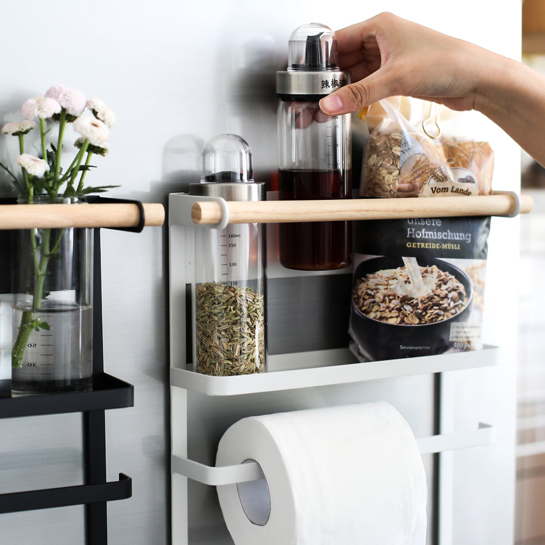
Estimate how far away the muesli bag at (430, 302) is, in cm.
109.6
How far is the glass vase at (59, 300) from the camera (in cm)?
99.0
